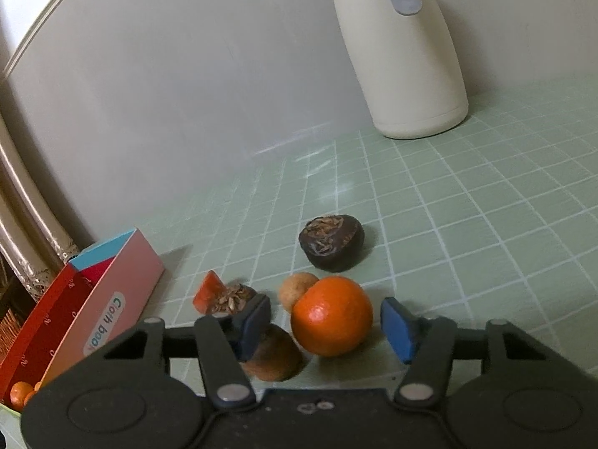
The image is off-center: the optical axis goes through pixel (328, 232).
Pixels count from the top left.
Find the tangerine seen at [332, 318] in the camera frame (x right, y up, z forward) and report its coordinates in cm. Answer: (0.3, -4.1, 14.0)
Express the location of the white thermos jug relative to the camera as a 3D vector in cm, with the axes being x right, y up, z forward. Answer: (7.3, 20.7, 27.2)
